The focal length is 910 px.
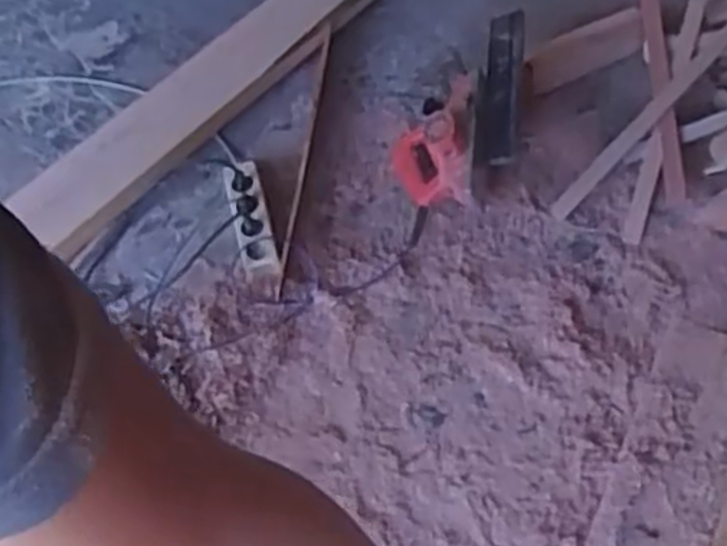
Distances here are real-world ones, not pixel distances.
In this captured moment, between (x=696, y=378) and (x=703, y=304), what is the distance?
0.466ft

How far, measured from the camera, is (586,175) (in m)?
1.626

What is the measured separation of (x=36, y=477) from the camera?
0.241 metres

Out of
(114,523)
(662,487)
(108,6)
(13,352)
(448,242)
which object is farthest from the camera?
(108,6)

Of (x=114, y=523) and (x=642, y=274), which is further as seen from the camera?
(x=642, y=274)

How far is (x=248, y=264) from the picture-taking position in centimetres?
141.5

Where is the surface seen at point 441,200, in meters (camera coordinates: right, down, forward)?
(0.125, -0.116, 1.494)

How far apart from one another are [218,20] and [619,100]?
2.429 feet

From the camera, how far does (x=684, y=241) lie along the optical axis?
1.571m

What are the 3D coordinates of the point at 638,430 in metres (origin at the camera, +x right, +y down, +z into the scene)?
(0.405, 0.233, 1.379)

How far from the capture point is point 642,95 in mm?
1704

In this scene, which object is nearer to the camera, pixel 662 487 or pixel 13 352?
pixel 13 352

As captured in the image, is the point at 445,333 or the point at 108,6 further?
the point at 108,6

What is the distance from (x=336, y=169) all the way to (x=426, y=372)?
1.280 ft

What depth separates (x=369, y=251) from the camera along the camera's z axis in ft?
4.866

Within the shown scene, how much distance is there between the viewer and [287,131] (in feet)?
5.197

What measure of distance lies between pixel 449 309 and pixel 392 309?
9.6cm

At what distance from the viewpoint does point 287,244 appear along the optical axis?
1.457 meters

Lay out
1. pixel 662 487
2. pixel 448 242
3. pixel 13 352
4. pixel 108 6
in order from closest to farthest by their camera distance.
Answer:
pixel 13 352 < pixel 662 487 < pixel 448 242 < pixel 108 6

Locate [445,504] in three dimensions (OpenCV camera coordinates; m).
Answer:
(0.116, 0.330, 1.302)

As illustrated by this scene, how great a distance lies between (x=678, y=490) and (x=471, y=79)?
0.735m

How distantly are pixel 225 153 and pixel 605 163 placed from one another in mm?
663

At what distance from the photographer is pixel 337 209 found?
1.521 m
